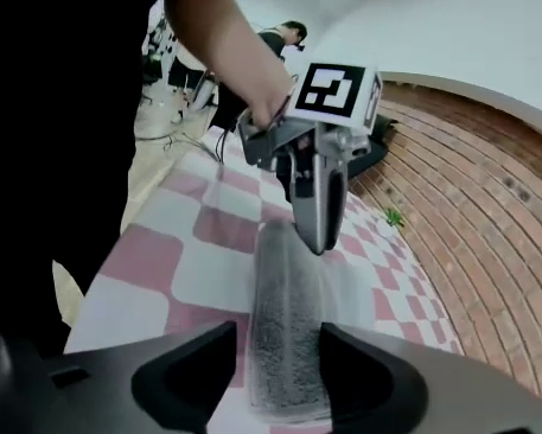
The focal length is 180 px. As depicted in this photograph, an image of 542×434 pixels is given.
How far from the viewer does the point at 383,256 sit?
0.404m

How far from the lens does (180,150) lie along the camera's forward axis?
5.980ft

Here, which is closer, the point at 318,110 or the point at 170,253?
the point at 318,110

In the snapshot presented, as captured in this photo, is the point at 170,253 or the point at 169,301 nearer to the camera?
the point at 169,301

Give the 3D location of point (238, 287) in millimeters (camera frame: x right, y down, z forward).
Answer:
(-33, 70, 169)

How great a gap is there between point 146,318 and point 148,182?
4.836 ft

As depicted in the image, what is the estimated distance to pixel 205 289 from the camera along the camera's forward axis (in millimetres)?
151

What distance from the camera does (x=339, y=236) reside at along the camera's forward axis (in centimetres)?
36.0

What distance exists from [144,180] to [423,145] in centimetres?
179.9

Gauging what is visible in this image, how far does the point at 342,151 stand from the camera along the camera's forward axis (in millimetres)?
176

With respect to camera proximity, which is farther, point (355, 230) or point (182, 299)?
point (355, 230)

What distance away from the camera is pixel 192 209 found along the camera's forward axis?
0.220 metres

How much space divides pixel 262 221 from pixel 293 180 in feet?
0.380

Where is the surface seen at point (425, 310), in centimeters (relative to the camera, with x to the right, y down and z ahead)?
(38.7, 22.4, 32.2)

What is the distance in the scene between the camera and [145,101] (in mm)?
2491

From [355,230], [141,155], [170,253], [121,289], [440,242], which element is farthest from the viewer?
[141,155]

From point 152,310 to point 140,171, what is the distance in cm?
159.8

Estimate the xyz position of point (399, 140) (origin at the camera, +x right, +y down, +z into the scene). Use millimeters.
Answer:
(694, -438, 828)

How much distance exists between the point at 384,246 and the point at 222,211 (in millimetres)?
464

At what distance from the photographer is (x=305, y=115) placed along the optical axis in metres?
0.140

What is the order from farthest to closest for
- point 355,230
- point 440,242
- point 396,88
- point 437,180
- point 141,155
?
1. point 141,155
2. point 396,88
3. point 437,180
4. point 440,242
5. point 355,230

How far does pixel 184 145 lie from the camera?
193.0 centimetres

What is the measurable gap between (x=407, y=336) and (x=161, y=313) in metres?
0.370
